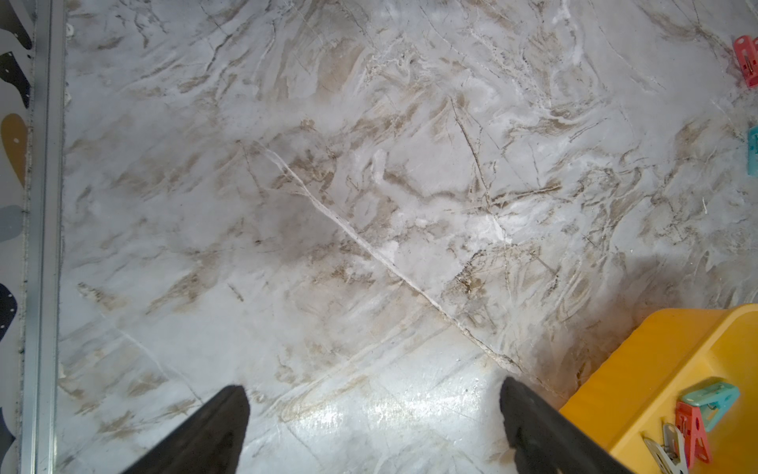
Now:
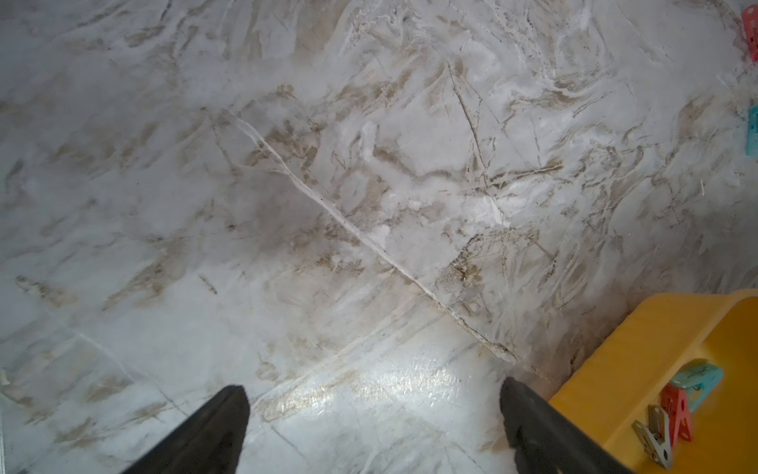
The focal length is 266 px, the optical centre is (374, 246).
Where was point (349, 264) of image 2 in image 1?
[361, 276]
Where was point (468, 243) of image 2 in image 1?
[472, 258]
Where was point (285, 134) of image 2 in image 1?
[306, 161]
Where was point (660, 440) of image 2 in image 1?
[675, 460]
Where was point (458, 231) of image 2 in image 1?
[463, 247]
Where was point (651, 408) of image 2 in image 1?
[665, 426]
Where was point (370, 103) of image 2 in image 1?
[381, 133]
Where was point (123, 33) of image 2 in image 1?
[176, 82]
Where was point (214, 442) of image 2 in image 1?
on the gripper
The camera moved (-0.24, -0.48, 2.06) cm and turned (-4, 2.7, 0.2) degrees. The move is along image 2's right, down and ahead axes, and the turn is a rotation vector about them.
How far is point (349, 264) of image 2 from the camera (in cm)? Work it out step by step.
Same point in image 1: (361, 276)
Lens distortion: small
With the camera's turn undone = (361, 276) rotated by (4, -2.7, -0.2) degrees = (349, 257)
Shift in y = 257 − 264 = -7 px, too small to triangulate
Estimated depth ≈ 21.0 cm
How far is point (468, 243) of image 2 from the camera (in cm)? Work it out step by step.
Same point in image 1: (472, 258)
Lens distortion: small
With the camera's turn undone = (472, 258) rotated by (4, -2.7, -0.2) degrees = (458, 239)
Shift in x = 458 − 468 = -10 px
Pixels from centre = 458 − 374 = 84 px
Depth = (focal length × move right − pixels from centre × move ahead) / shift = (266 × (-0.24) − 84 × 2.06) / (-10) = (-63.84 − 173.04) / (-10) = -236.88 / (-10) = 23.7 cm
